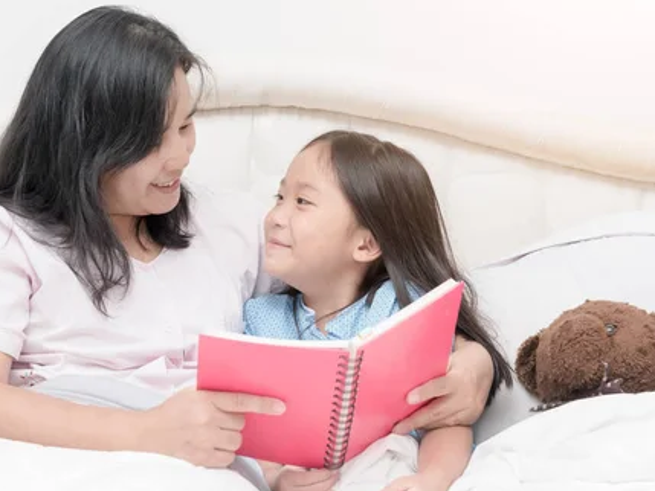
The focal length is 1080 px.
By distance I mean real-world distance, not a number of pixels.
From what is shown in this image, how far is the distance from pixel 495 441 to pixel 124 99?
55 centimetres

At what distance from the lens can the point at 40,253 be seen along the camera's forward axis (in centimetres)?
121

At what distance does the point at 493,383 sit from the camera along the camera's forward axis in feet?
4.25

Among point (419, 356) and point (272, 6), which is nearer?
point (419, 356)

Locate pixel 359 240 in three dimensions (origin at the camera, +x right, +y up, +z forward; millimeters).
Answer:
(39, 7, 1323)

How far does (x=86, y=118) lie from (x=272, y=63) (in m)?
0.47

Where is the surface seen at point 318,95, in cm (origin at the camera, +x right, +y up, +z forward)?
(-1, 23, 162)

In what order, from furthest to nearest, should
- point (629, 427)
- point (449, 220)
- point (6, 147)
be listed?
point (449, 220) → point (6, 147) → point (629, 427)

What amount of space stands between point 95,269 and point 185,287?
0.12 m

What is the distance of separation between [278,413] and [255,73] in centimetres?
70

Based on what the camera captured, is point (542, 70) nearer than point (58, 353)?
No

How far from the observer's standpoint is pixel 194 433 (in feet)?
3.46

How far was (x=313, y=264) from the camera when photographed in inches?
51.3

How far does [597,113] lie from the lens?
5.46 ft

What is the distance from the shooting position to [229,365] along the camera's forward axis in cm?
102

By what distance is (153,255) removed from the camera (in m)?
1.33

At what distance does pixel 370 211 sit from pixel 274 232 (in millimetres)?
120

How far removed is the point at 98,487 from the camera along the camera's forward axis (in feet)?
3.07

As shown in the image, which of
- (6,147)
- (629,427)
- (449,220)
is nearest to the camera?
(629,427)

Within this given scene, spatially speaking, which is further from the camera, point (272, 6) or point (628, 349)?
point (272, 6)

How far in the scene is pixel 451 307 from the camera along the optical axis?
111 cm

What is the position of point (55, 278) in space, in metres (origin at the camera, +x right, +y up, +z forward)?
(-0.31, -0.04, 1.21)

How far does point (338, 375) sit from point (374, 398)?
0.28ft
